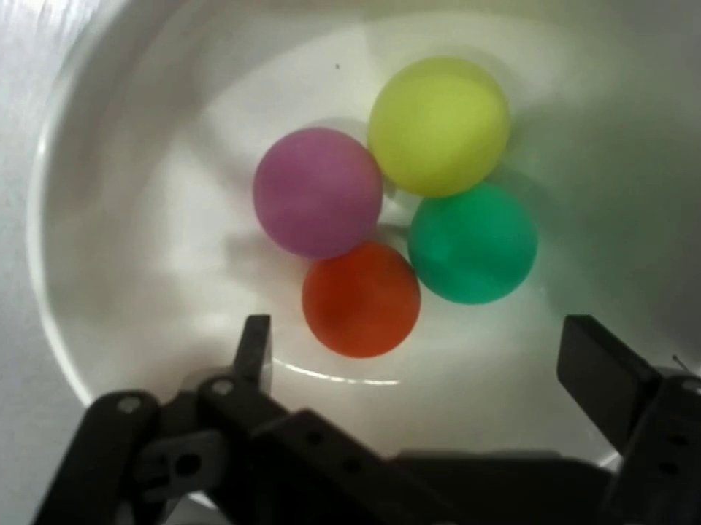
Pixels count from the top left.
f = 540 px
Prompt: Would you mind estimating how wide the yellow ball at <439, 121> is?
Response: Approximately 41 mm

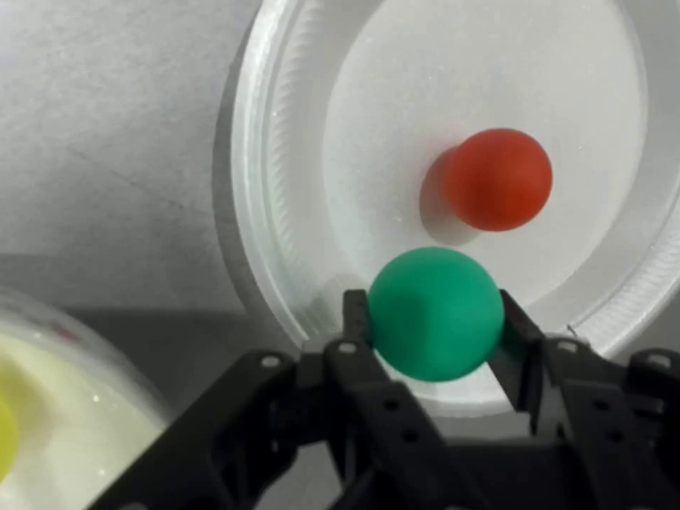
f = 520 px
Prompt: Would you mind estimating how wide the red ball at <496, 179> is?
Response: Approximately 39 mm

